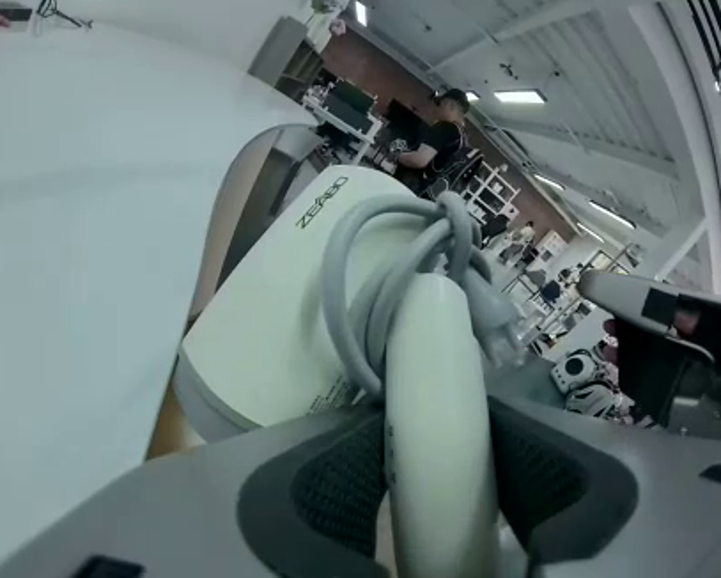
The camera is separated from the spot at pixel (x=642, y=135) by 1500 millimeters.
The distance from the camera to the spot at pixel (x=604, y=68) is 1250 millimeters.
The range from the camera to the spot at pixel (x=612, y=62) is 1135 millimeters.
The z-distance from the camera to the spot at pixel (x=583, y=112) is 2041 millimeters.
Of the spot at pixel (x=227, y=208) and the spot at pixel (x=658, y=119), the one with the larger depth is the spot at pixel (x=658, y=119).
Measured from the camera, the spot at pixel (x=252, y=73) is 1133 millimeters away.
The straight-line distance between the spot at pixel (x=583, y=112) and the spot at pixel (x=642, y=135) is 791 millimeters.
